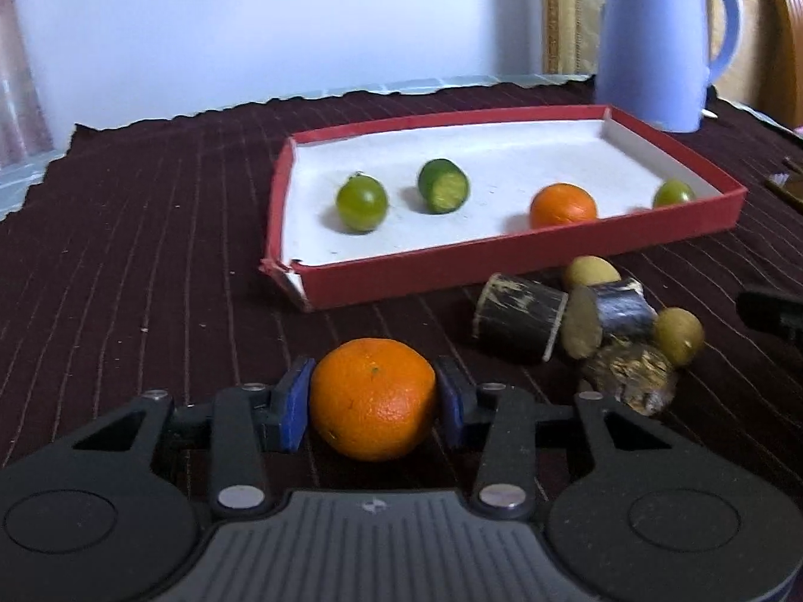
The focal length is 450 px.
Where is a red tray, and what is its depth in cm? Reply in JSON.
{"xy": [520, 253], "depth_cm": 22.5}
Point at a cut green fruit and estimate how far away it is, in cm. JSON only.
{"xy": [443, 186], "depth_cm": 29.0}
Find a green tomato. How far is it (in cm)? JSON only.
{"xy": [361, 203], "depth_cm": 27.5}
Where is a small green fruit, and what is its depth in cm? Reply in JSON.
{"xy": [674, 194], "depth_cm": 24.5}
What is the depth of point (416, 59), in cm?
87.5
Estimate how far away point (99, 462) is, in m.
0.06
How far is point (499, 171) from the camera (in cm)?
35.0
